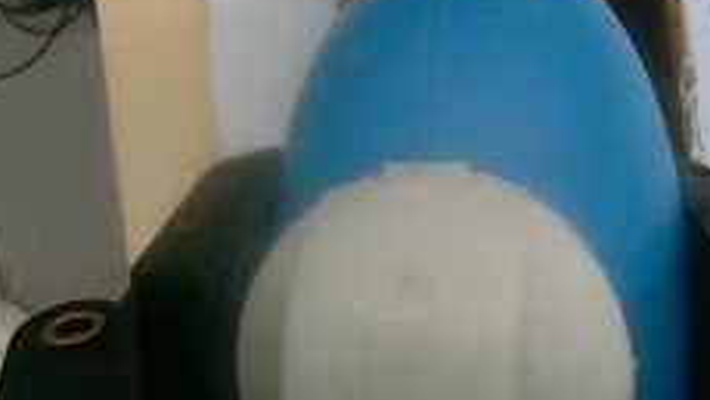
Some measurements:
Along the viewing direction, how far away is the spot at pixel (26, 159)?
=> 127.0 cm
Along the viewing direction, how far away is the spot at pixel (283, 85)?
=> 39.6 cm
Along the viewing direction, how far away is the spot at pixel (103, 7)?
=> 44.8 cm
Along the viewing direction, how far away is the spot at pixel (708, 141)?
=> 32.6 cm
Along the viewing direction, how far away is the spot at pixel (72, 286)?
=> 123.8 cm
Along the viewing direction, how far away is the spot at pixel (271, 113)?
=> 39.9 cm
